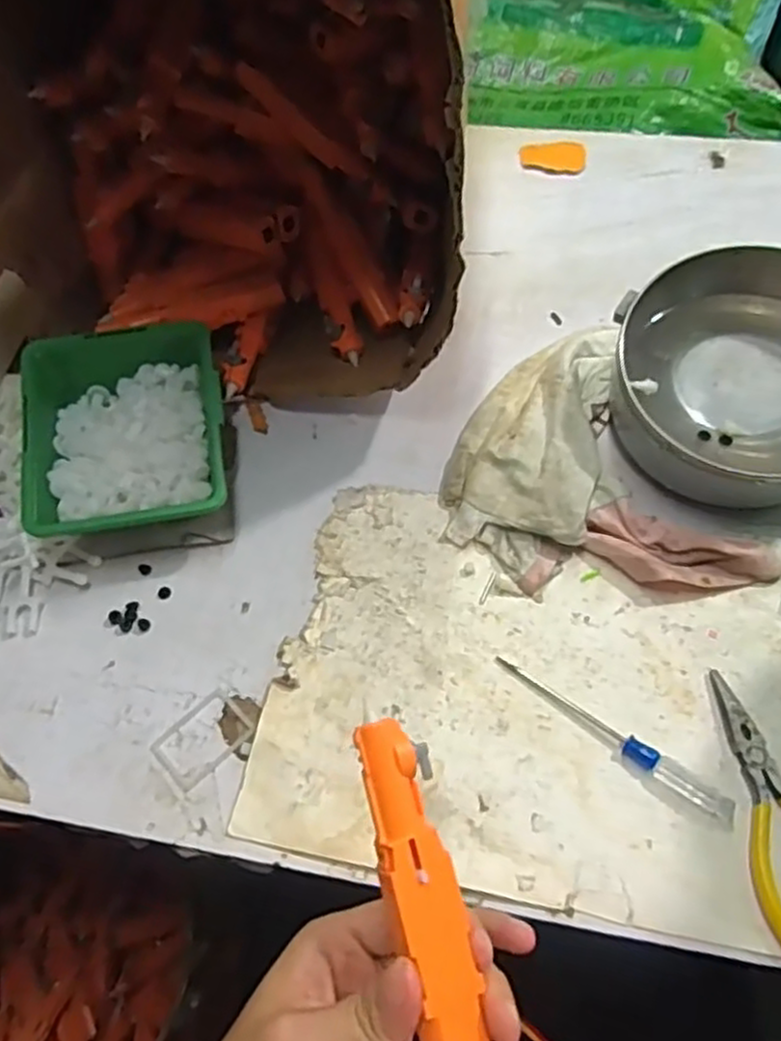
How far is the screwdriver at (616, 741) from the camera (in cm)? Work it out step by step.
Edges: (497, 664), (735, 807)
True span across the view: about 13.7 cm
Span in the image = sqrt((735 - 497)^2 + (807 - 664)^2) = 278 px
Focal length: about 730 px
Distance from the camera = focal length * true span / span in the image = 730 * 13.7 / 278 = 36.0 cm
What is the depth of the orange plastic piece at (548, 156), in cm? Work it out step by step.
Edges: (518, 158), (586, 158)
True span across the view: about 5.6 cm
Span in the image = 586 - 518 = 68 px
Distance from the camera = focal length * true span / span in the image = 730 * 5.6 / 68 = 60.1 cm
